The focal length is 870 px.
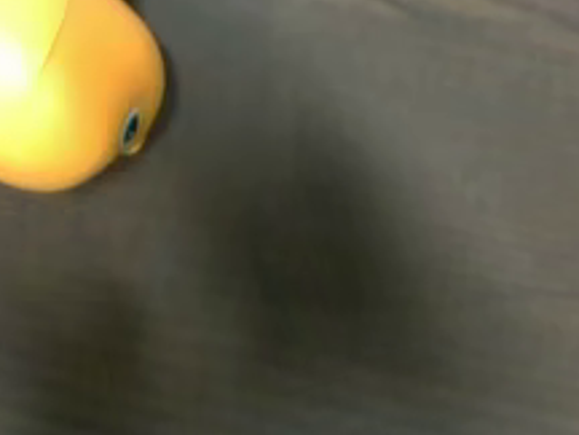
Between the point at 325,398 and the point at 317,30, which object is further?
the point at 317,30

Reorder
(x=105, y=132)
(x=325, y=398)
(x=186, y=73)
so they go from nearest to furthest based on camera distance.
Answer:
(x=105, y=132) < (x=325, y=398) < (x=186, y=73)

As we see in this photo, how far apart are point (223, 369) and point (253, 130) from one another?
0.079m

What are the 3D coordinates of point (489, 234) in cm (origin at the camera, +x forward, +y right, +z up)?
(28.4, 6.4, -0.5)

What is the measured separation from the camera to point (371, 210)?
0.281 metres

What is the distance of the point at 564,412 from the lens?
0.265 m

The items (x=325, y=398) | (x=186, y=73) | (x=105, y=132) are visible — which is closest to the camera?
(x=105, y=132)

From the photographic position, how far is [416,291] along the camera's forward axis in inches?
10.72

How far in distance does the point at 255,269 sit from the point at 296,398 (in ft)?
0.131

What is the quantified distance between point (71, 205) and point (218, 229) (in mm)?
46

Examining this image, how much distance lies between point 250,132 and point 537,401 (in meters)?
0.121

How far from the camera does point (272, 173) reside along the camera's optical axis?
0.281 m

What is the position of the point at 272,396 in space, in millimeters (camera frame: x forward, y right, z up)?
(253, -5, -50)

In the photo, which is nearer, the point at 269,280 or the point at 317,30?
the point at 269,280

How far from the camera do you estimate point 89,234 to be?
263 millimetres

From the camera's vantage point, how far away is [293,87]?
0.967 feet

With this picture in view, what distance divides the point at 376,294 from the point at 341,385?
0.030 m

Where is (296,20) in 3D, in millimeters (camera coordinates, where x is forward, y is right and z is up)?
(306, 2, 70)

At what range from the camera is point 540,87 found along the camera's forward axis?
31.1cm

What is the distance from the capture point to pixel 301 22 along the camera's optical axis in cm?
30.6

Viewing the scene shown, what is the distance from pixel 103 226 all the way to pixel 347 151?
8.3cm

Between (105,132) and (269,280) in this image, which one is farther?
(269,280)

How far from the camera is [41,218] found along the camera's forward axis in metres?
0.263
